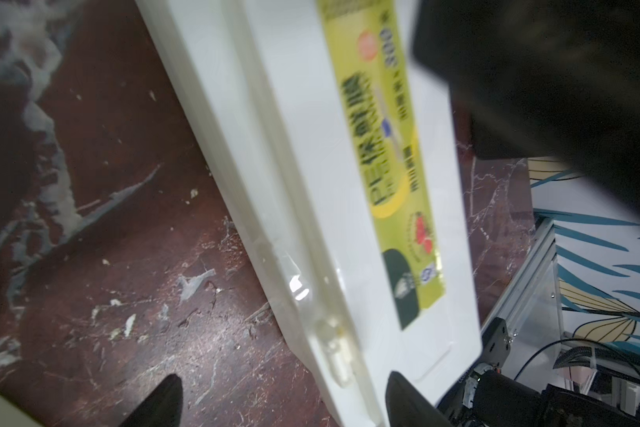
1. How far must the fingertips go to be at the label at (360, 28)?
Distance is 11.5 cm.
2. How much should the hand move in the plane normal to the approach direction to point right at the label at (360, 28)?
Move the gripper 2.5 cm right and 10.5 cm up.
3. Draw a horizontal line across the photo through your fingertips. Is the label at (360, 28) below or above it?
In the photo, the label at (360, 28) is above the fingertips.
